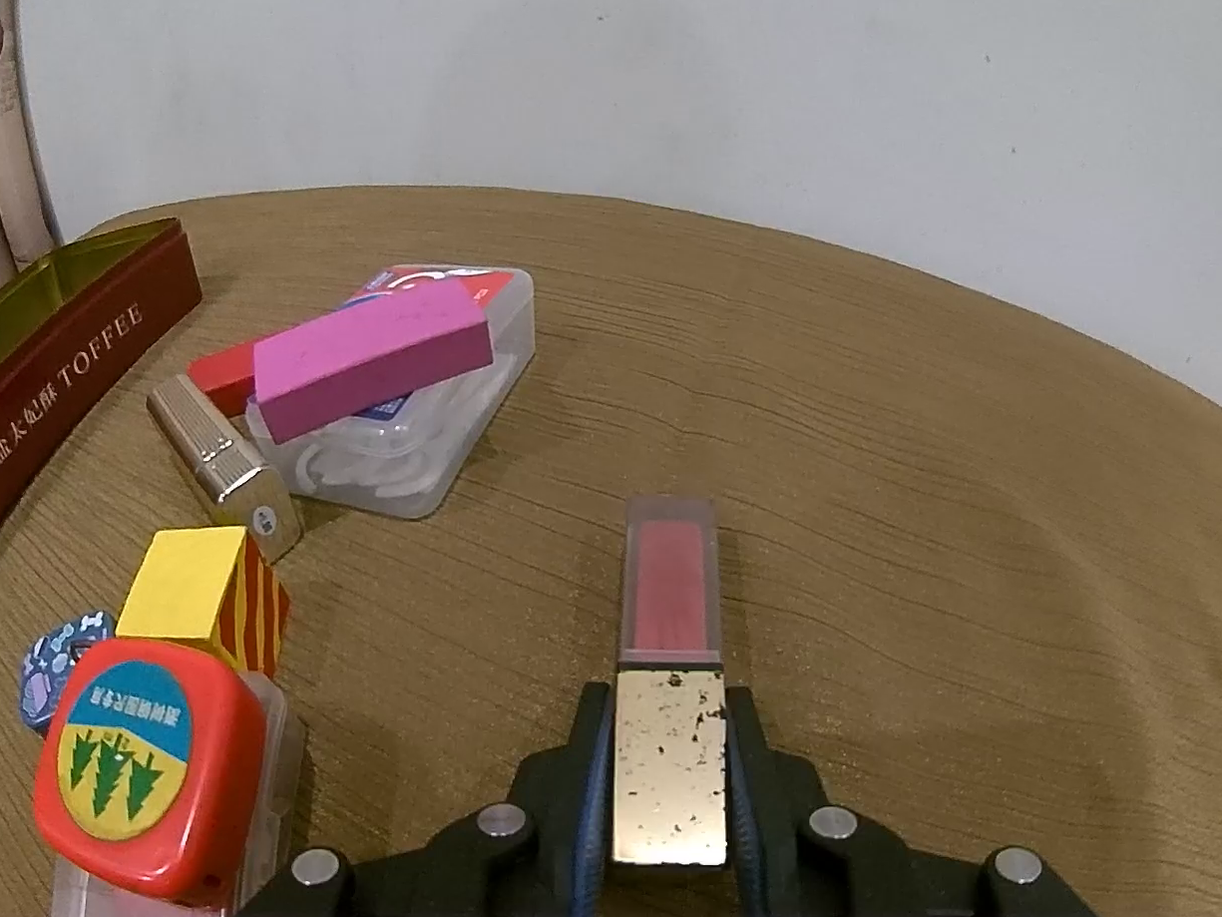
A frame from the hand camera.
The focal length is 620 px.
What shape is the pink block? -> A long rectangular block
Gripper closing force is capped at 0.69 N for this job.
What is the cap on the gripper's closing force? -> The gripper's closing force is capped at 0.69 N.
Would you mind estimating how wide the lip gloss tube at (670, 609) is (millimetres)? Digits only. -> 20
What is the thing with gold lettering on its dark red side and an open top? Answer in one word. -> Tin
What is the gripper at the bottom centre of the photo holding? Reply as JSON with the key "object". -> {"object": "lip gloss tube"}
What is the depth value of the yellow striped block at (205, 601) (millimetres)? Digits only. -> 111
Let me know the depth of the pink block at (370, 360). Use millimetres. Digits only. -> 144
